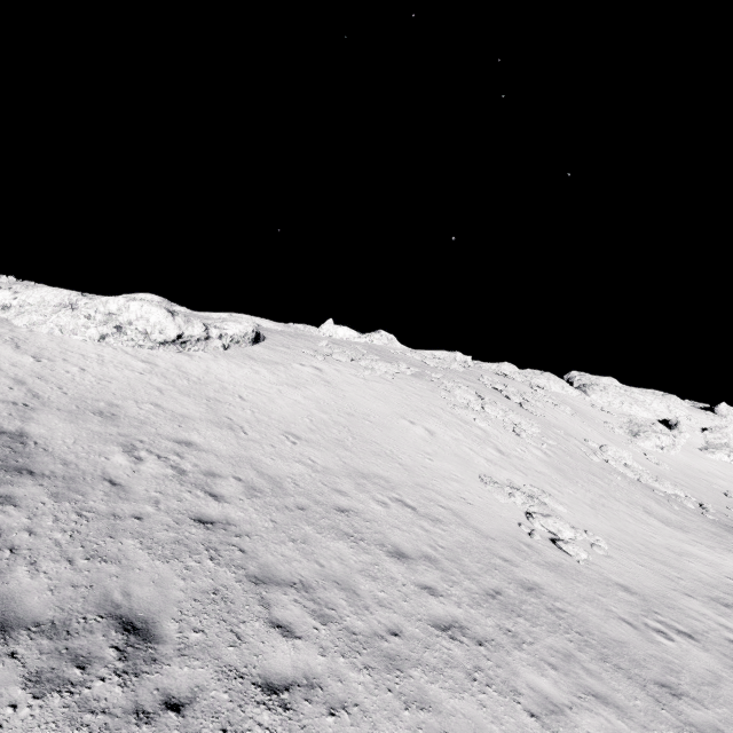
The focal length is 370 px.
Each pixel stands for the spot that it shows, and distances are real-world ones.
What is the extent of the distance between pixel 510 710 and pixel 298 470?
329 inches

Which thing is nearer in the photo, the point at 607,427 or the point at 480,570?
the point at 480,570

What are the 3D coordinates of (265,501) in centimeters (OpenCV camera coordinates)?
(-283, 376, 1024)

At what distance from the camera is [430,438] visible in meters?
20.2

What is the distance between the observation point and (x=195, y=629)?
19.0 ft

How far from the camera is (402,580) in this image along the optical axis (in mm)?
9094

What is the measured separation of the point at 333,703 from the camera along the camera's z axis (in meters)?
5.45

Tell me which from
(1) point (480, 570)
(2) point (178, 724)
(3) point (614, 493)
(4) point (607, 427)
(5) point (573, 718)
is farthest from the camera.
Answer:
(4) point (607, 427)

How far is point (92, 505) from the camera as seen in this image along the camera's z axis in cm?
768

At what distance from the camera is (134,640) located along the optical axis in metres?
5.27

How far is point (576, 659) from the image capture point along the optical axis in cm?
852

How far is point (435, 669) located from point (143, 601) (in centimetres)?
529

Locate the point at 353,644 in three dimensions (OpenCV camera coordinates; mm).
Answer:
(-240, 5056, 6672)

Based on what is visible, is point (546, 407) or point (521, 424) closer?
point (521, 424)

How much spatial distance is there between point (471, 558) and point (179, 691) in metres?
8.69

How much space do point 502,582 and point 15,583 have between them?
10.9 m

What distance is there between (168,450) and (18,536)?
4.85 meters

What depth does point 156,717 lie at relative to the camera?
14.6 feet

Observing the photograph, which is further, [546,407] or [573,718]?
[546,407]

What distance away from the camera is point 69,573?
5938 millimetres

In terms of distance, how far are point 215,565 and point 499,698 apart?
19.3 ft

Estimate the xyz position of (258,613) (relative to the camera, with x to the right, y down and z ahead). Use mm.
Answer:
(-1936, 4414, 6555)

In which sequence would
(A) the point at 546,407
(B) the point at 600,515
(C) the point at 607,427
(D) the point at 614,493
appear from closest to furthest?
(B) the point at 600,515, (D) the point at 614,493, (A) the point at 546,407, (C) the point at 607,427
